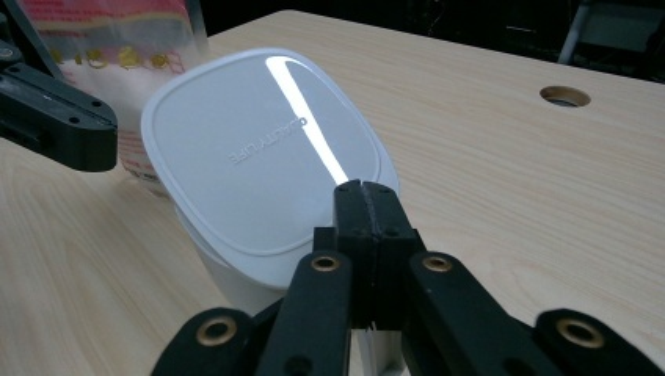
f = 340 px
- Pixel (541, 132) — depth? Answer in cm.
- Roughly 33.4 centimeters from the viewpoint.
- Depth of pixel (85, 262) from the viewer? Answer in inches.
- Its depth is about 10.0 inches.
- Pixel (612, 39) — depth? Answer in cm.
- It's 126.9 centimeters away.
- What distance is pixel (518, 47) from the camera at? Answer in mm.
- I'd estimate 1718 millimeters.
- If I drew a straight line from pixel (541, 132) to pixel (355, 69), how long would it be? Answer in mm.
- 245 millimeters
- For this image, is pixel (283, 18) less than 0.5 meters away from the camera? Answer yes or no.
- no
